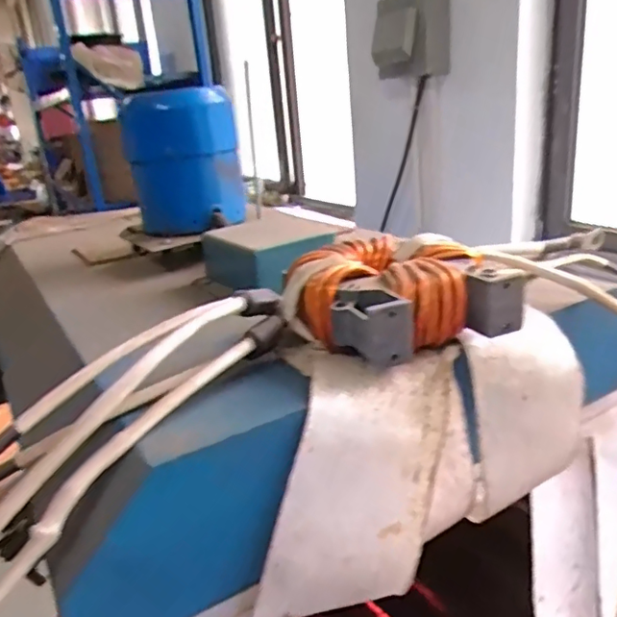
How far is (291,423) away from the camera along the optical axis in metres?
0.286

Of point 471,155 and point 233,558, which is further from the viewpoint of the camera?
point 471,155

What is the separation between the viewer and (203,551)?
279 mm

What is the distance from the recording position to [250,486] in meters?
0.284

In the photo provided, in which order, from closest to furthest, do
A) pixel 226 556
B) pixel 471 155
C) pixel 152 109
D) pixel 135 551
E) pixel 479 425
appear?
1. pixel 135 551
2. pixel 226 556
3. pixel 479 425
4. pixel 152 109
5. pixel 471 155

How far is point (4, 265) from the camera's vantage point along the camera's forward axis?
2.670 feet

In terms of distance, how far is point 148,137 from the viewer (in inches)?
22.69

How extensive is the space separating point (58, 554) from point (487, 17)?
4.848ft

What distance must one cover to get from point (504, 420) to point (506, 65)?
1350 millimetres

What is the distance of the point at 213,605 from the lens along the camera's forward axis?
0.939 feet

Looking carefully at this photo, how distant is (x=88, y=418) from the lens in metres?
0.252

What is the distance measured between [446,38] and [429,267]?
125.5 cm

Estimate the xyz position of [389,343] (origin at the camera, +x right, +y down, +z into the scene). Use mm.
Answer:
(42, 18, 294)

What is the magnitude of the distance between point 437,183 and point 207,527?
4.688ft

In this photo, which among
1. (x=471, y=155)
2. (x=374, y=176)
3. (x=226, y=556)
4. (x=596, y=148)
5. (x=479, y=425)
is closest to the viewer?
(x=226, y=556)

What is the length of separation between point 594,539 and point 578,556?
25 millimetres

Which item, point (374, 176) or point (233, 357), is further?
point (374, 176)

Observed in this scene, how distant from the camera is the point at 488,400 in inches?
13.24

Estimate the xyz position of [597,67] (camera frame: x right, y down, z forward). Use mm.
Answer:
(598, -499, 1172)

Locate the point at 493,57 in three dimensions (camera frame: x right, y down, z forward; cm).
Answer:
(46.5, -63.2, 142.3)

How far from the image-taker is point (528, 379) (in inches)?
13.49

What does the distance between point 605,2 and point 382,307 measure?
1.169 metres

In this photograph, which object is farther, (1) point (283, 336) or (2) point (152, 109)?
(2) point (152, 109)
